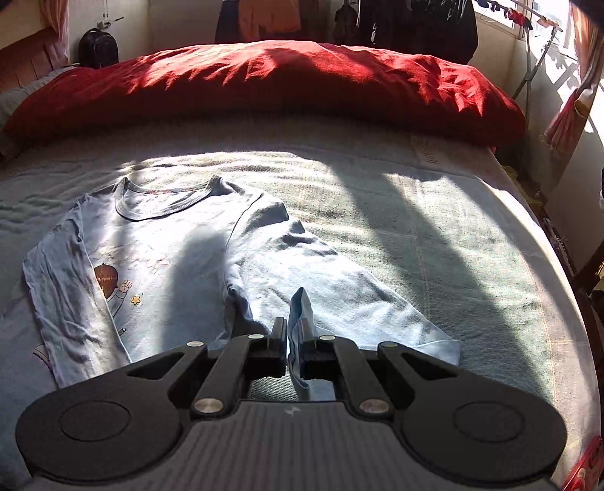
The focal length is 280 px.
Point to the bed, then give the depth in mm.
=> (434, 227), 363 mm
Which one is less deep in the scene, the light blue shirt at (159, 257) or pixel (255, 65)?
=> the light blue shirt at (159, 257)
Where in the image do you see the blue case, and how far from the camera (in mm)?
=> I can't spot any blue case.
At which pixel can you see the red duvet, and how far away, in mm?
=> (283, 79), 528 mm
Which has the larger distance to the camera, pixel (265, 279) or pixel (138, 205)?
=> My answer is pixel (138, 205).
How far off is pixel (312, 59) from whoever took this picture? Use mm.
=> Approximately 552 mm.
